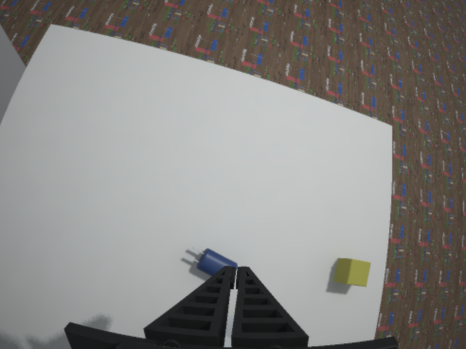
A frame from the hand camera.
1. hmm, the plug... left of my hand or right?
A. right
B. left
B. left
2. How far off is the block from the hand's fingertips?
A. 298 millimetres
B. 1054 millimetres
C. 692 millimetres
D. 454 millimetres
A. 298 millimetres
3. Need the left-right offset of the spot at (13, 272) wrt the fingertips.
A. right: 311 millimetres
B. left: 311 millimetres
B. left: 311 millimetres
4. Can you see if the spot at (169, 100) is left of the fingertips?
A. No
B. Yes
B. Yes
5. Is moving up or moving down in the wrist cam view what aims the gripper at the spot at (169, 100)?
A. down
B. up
B. up
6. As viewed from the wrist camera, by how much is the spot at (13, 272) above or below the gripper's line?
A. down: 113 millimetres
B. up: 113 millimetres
A. down: 113 millimetres
